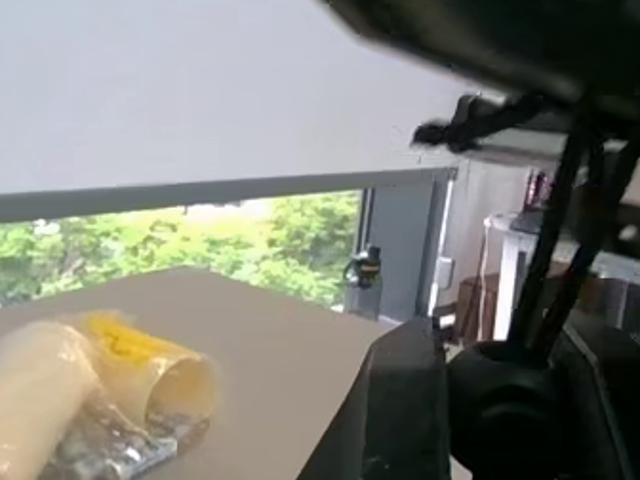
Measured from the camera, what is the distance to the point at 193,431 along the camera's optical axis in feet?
1.432

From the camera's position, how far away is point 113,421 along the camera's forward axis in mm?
409

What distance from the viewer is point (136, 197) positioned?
0.846m

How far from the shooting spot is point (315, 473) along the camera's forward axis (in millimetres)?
72

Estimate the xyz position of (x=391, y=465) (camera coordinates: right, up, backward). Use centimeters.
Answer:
(0.6, -2.0, -6.6)

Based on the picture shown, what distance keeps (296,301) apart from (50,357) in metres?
0.343

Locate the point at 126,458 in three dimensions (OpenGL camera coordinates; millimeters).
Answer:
(-100, -114, -401)

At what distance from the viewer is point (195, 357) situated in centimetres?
43.9

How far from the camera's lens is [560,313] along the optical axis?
84 mm

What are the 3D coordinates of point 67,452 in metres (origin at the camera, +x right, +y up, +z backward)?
(-0.126, -0.108, -0.393)

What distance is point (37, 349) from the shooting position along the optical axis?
15.65 inches

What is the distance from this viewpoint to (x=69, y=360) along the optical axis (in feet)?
1.317

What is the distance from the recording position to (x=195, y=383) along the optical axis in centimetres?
44.2

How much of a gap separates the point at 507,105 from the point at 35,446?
0.334 metres
